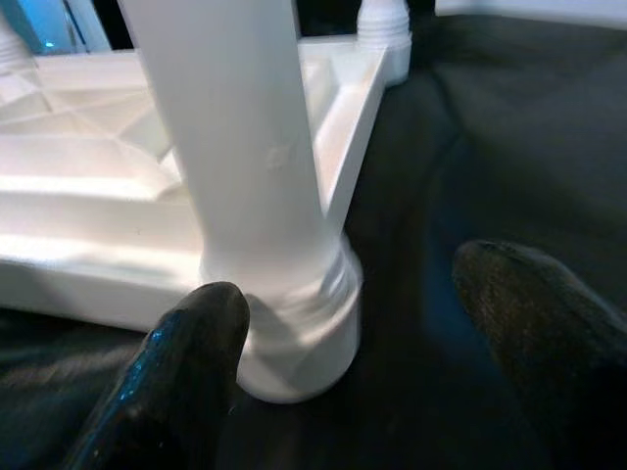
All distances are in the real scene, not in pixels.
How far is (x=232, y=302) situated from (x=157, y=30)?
0.182ft

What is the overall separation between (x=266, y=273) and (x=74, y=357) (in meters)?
0.10

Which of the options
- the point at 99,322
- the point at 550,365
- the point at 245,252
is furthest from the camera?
the point at 99,322

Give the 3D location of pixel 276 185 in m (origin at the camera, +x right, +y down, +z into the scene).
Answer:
(-0.008, -0.010, 0.091)

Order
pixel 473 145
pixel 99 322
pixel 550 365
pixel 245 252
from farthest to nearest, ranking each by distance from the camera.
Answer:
pixel 473 145 → pixel 99 322 → pixel 245 252 → pixel 550 365

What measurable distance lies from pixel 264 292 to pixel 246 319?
0.060 feet

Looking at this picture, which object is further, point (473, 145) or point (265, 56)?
point (473, 145)

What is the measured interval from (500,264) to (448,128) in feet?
0.73

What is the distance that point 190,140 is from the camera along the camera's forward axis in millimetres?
83

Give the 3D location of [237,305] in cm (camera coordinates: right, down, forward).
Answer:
(-1.7, 1.7, 8.9)

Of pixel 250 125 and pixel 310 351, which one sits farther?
pixel 310 351

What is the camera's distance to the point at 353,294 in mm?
126

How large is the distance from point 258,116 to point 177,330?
0.04 meters

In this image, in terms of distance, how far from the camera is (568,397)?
65 mm

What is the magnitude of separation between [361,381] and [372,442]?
2.0cm

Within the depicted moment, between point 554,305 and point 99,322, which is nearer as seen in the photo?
point 554,305

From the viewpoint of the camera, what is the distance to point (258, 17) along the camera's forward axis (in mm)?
73

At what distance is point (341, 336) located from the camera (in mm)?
121

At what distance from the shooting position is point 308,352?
11.6 cm

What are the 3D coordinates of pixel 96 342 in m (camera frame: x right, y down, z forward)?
(-0.084, 0.044, 0.154)

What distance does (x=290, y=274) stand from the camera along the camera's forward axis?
0.11 meters

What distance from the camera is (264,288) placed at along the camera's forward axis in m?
0.11

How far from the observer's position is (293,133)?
0.284ft
